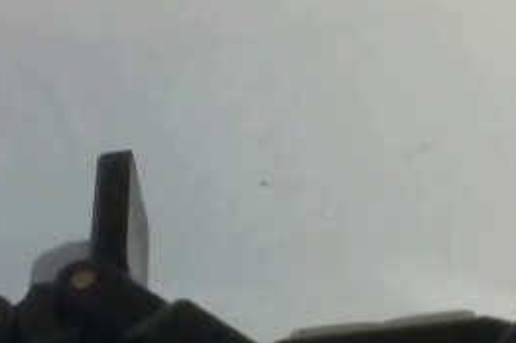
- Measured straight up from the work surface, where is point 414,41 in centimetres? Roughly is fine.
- Around 0 centimetres.
